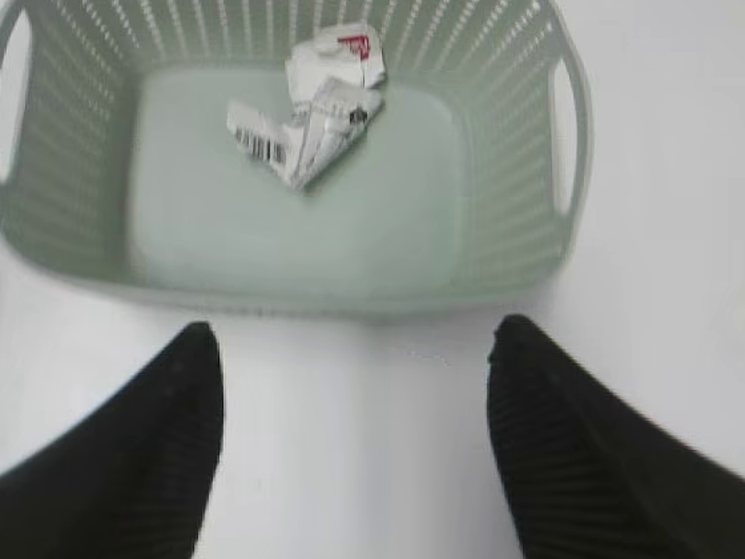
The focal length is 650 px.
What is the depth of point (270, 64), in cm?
31.4
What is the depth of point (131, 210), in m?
0.298
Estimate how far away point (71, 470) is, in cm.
7.4
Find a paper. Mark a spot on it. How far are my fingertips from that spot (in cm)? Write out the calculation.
Where the fingertips would meet: pixel (360, 374), depth ≈ 12.1 cm
Paper: pixel (313, 121), depth ≈ 29.1 cm
Forward = object depth - fingertip depth = 29.1 - 12.1 = 17.0 cm
Right of the fingertips ≈ -2.3 cm
Down from the fingertips ≈ -7.7 cm
Distance = sqrt(forward^2 + right^2 + down^2) = sqrt(17.0^2 + (-2.3)^2 + (-7.7)^2) = 18.8 cm
